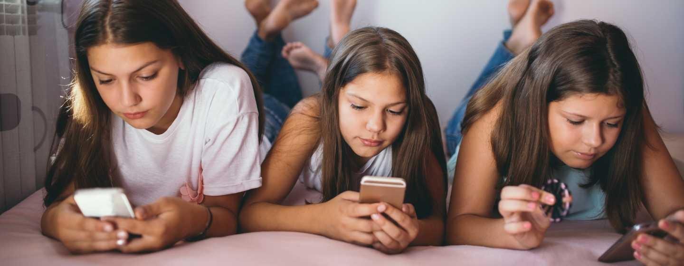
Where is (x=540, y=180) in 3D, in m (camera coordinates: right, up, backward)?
(0.42, -0.10, -1.15)

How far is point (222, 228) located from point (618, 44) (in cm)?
86

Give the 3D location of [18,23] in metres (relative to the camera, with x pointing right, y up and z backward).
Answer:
(-0.72, 0.24, -1.22)

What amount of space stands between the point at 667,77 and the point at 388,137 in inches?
66.1

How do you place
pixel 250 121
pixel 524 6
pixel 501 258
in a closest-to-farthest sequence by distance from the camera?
pixel 501 258
pixel 250 121
pixel 524 6

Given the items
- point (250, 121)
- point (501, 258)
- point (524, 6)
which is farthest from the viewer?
point (524, 6)

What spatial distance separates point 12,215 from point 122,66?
1.38ft

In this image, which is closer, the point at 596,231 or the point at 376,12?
the point at 596,231

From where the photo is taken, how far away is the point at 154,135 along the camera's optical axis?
3.83 ft

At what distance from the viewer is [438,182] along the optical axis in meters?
1.24

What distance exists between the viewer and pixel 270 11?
2053 millimetres

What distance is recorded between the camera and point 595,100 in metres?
1.02

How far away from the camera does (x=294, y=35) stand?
2.29 m

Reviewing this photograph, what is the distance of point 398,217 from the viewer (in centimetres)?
94

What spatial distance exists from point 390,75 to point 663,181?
63cm

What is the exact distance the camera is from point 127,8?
40.7 inches

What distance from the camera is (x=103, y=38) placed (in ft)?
3.32

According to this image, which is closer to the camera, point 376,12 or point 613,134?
point 613,134

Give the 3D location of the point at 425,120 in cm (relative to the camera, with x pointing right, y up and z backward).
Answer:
(17, 3, -114)

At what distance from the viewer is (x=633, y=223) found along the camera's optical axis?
1184mm

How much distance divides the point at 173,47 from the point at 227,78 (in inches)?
5.0

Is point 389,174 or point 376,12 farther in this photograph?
point 376,12

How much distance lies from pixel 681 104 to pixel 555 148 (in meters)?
1.47
